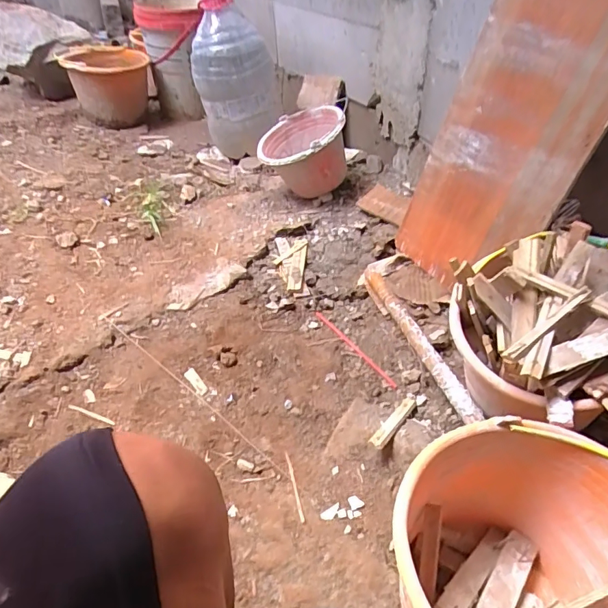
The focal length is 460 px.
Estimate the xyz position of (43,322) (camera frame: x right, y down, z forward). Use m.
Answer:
(-0.581, 0.040, 1.019)

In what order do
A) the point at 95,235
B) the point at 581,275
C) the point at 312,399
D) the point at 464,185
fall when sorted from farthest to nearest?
1. the point at 95,235
2. the point at 464,185
3. the point at 312,399
4. the point at 581,275

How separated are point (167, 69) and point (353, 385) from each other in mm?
1556

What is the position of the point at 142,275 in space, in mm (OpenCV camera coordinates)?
(-395, -70, 1117)

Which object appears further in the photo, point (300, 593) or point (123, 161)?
point (123, 161)

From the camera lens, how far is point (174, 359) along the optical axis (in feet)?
3.055

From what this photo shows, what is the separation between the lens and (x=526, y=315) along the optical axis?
2.220ft

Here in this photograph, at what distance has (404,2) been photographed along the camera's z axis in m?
1.113

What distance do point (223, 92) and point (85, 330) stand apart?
0.900 meters

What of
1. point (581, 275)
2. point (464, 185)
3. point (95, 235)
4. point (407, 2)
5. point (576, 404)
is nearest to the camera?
point (576, 404)

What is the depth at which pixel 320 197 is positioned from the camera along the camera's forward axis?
4.446 ft

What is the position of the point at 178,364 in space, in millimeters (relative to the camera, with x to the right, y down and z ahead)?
(-256, 123, 930)

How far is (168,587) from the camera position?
0.270 m

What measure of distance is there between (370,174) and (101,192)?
0.852m

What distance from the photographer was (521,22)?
0.810 meters

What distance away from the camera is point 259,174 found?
61.59 inches

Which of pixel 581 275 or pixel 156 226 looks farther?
pixel 156 226

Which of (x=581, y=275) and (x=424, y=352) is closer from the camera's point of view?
(x=581, y=275)

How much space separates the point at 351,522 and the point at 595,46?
82.6cm

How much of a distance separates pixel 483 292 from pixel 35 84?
2225 millimetres

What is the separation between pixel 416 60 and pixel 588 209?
2.250 feet

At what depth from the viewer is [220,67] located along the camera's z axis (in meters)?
1.389

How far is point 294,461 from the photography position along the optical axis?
77.8cm
